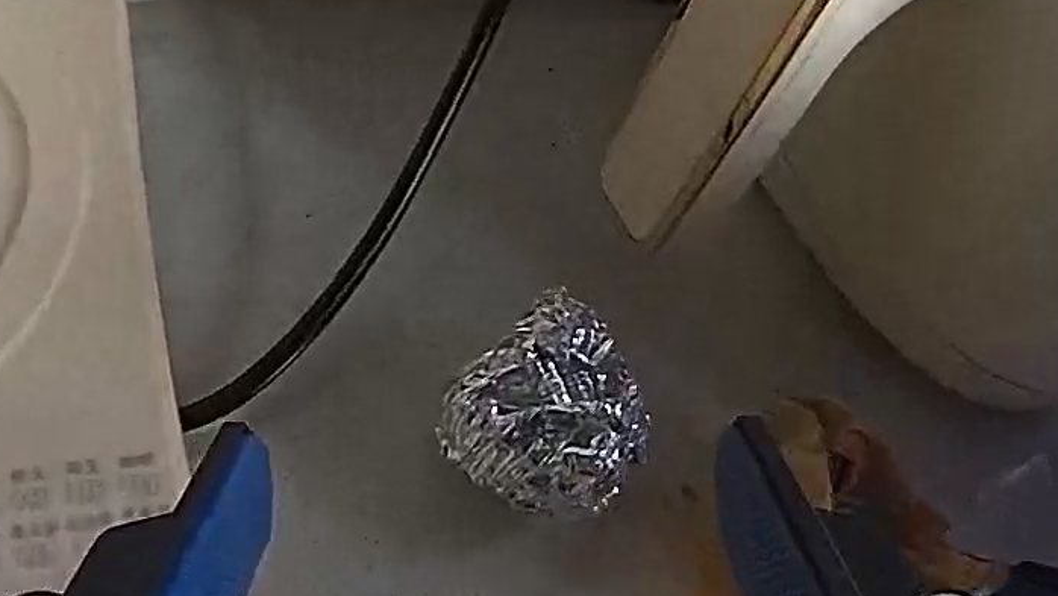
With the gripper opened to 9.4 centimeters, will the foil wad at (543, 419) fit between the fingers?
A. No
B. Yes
B

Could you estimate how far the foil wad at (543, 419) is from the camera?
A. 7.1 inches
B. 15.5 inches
A

